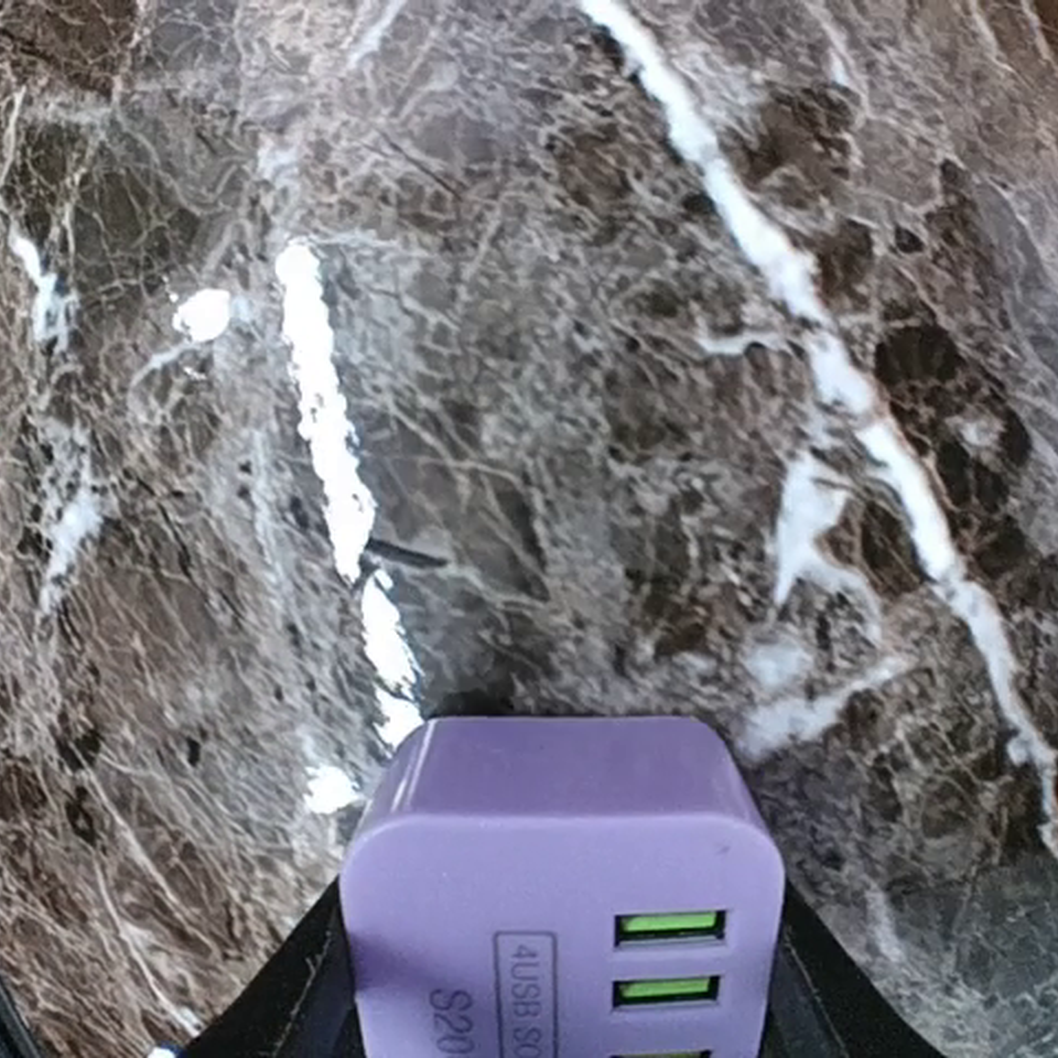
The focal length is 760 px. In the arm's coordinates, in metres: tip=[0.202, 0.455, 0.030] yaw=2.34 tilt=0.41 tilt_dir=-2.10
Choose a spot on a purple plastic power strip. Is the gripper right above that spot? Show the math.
Purple plastic power strip: at (523, 849)
Going straight down, the gripper lands at: (565, 915)
Offset right in the picture ≈ -0.002 m
Offset up in the picture ≈ 0.020 m
Picture right, in the arm's axes = (cos(yaw), sin(yaw)) = (cos(2.34), sin(2.34)) = (-0.696, 0.718)
Picture up, in the arm's axes = (-sin(yaw), cos(yaw)) = (-0.718, -0.696)
Move = offset right × picture right + offset up × picture up = -0.002 × (-0.696, 0.718) + 0.020 × (-0.718, -0.696) = (-0.013, -0.015) m
Goal = tip + move = (0.202, 0.455) + (-0.013, -0.015) = (0.189, 0.440) m
Distance to move = √((-0.013)² + (-0.015)²) = 0.01985 m
Lined up (within 0.02 m)? 0.01985 < 0.02, so yes
